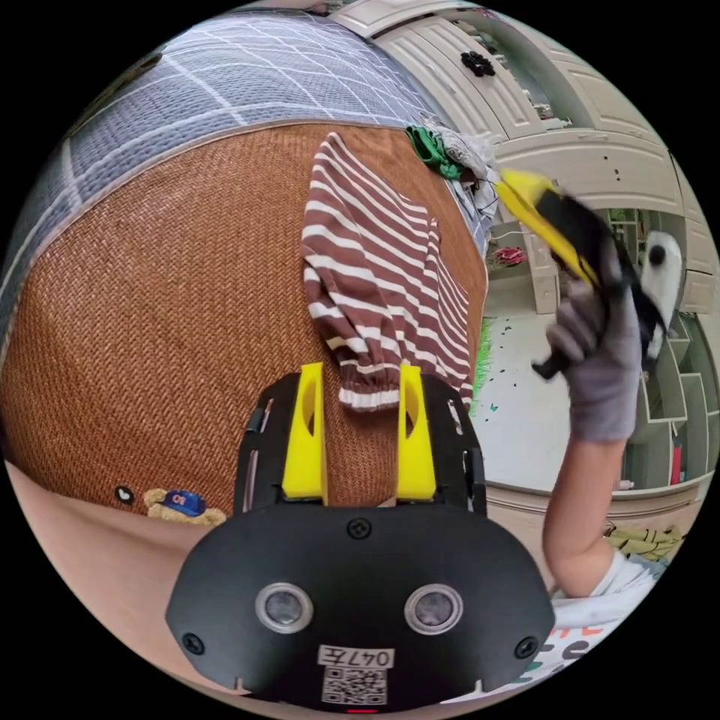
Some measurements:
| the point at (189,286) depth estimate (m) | 0.147 |
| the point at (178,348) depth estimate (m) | 0.143 |
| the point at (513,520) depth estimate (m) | 1.058 |
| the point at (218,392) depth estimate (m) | 0.169 |
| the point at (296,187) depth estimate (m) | 0.221 |
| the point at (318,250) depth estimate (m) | 0.235 |
